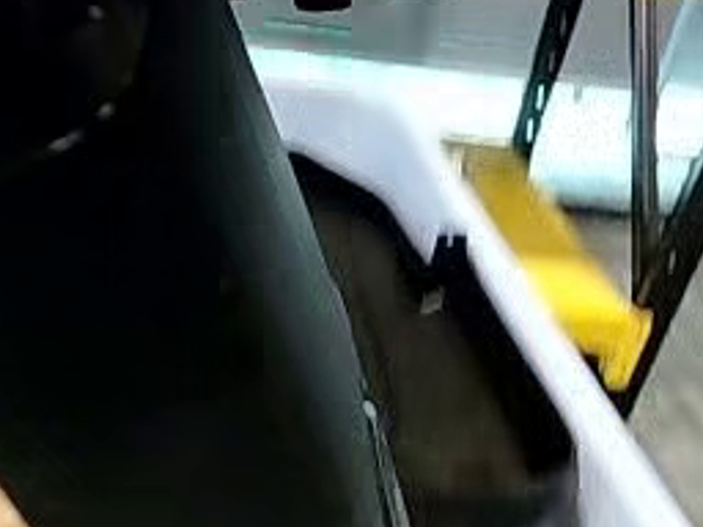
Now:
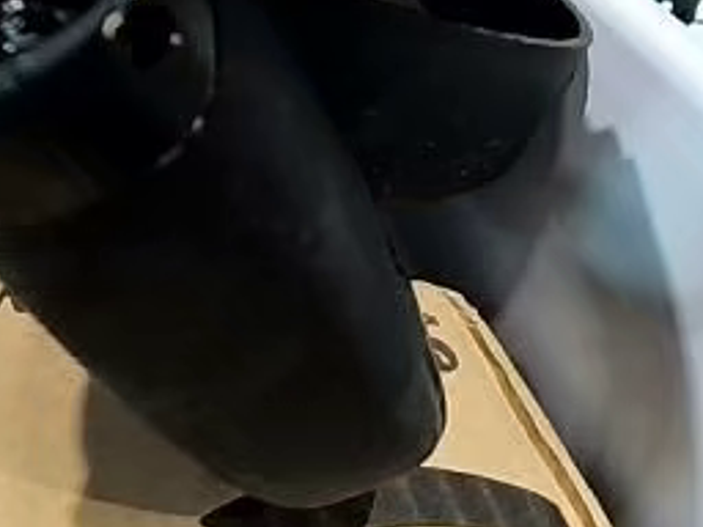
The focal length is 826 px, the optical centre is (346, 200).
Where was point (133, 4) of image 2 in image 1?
on the gripper
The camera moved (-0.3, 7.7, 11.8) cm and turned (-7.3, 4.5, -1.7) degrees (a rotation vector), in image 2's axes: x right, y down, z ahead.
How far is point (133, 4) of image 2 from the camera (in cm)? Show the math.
Match in image 1: it moves with the camera, so can't triangulate
Depth ≈ 5.1 cm
